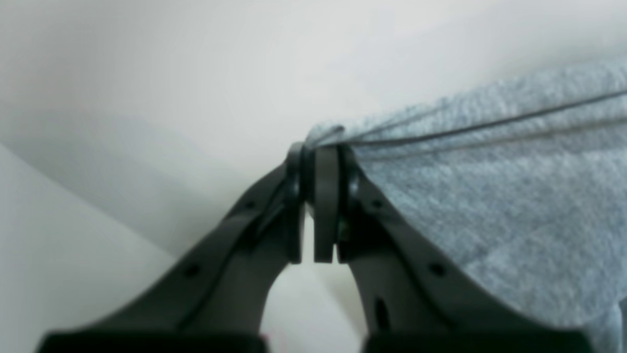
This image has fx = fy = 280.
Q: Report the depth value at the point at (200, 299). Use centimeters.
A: Somewhere near 5.6 cm.
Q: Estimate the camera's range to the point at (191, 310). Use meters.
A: Somewhere near 0.054 m.
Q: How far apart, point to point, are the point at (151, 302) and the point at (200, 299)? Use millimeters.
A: approx 9 mm
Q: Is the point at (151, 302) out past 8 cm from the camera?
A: no
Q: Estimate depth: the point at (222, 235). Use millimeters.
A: Around 72 mm.
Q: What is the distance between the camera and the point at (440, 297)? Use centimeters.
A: Estimated at 5.5 cm.
